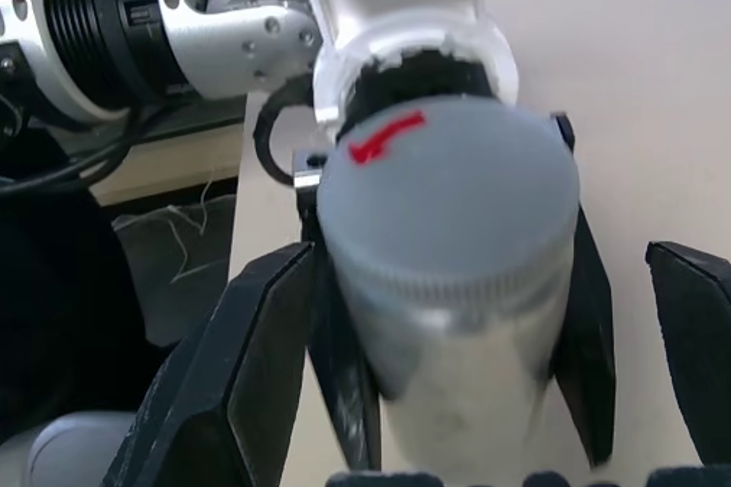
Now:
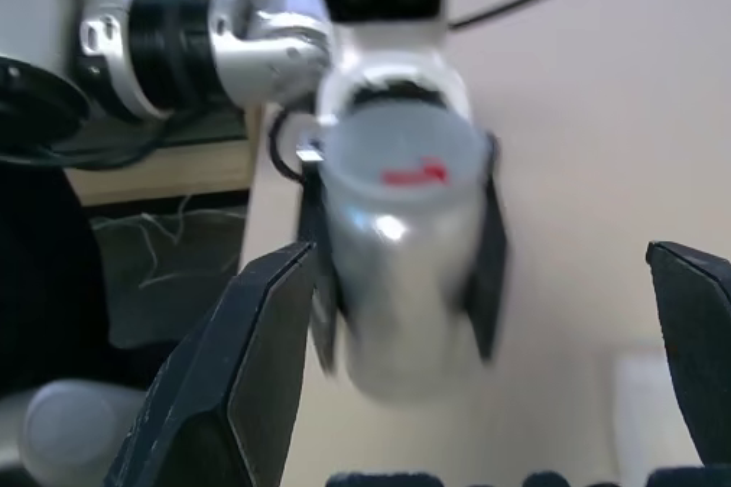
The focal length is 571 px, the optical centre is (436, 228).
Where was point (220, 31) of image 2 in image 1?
[170, 1]
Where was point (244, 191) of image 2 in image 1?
hidden
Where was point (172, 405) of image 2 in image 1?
on the gripper
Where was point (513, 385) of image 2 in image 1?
hidden
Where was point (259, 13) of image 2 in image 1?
out of view
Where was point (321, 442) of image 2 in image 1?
out of view
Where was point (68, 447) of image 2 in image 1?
out of view
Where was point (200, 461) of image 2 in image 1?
on the gripper
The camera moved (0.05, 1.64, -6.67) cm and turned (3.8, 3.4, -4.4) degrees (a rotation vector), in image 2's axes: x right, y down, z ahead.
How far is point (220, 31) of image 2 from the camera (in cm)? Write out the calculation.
In image 1: (170, 1)
Lens distortion: small
Corrected for the turn = (170, 1) rotated by (-3.8, -3.4, 4.4) degrees = (152, 17)
Parallax in x = 152 - 220 = -68 px
Pixels from centre = 152 - 436 = -284 px
Depth = (focal length * move right - pixels from centre * move ahead) / parallax = (571 * 0.05 - (-284) * (-6.67)) / (-68) = (28.55 - 1894.28) / (-68) = -1865.73 / (-68) = 27.4 cm
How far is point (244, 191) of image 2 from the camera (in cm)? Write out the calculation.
In image 1: hidden, so can't triangulate
Depth ≈ 127.1 cm
